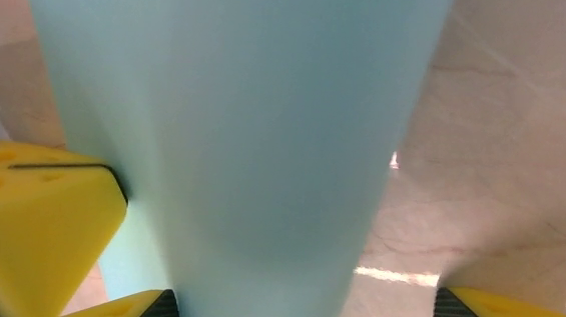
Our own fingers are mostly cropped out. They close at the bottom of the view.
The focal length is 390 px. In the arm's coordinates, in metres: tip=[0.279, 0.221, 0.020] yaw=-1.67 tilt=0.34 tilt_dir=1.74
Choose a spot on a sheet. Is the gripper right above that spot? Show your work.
Sheet: at (245, 119)
Spot straight below the gripper: (318, 277)
Gap right in the image ≈ -0.016 m
Gap up in the image ≈ 0.044 m
Image right, in the arm's axes = (cos(yaw), sin(yaw)) = (cos(-1.67), sin(-1.67)) = (-0.099, -0.995)
Image up, in the arm's axes = (-sin(yaw), cos(yaw)) = (0.995, -0.099)
Move = gap right · image right + gap up · image up = -0.016 · (-0.099, -0.995) + 0.044 · (0.995, -0.099) = (0.045, 0.012) m
Goal = tip + move = (0.279, 0.221) + (0.045, 0.012) = (0.324, 0.233) m
Distance to move = √(0.045² + 0.012²) = 0.047 m
Lined up (within 0.02 m)? 0.047 ≥ 0.02, so no
